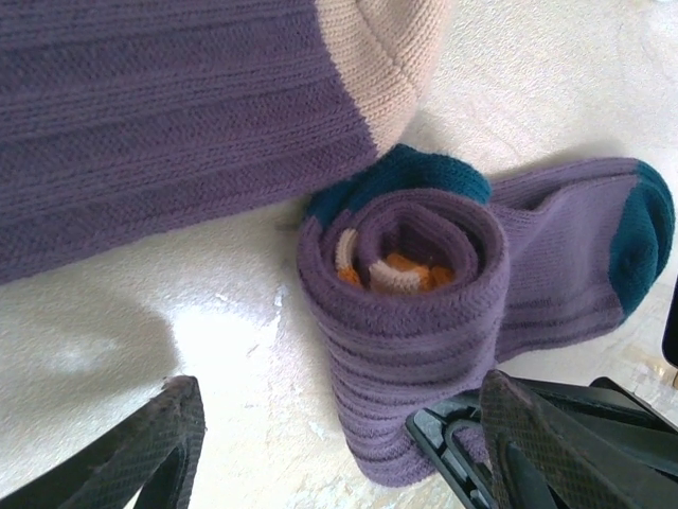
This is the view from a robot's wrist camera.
the surface at (358,313) camera range ... 8.9cm
the surface at (159,112) vs the surface at (137,388) farther ... The surface at (137,388)
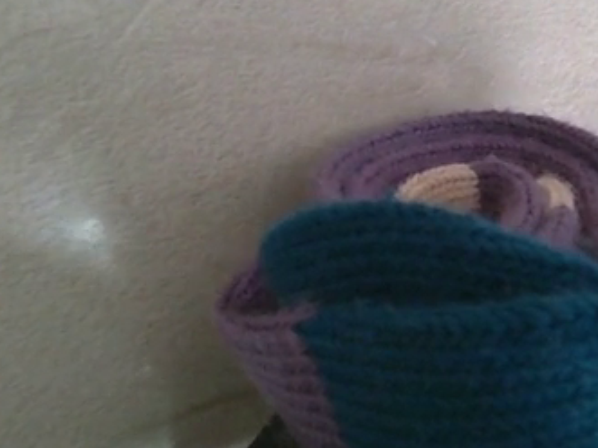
the surface at (477,181) camera range ... 8.9cm
the surface at (205,120) vs the surface at (526,53) farther ... The surface at (526,53)
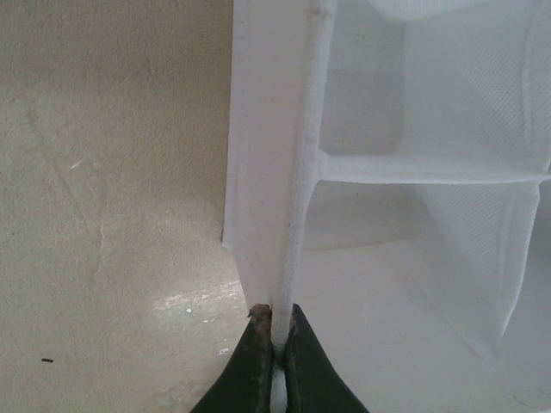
the surface at (279,354) camera range ... 7.1cm
the surface at (448,140) vs the surface at (95,122) farther ... The surface at (448,140)
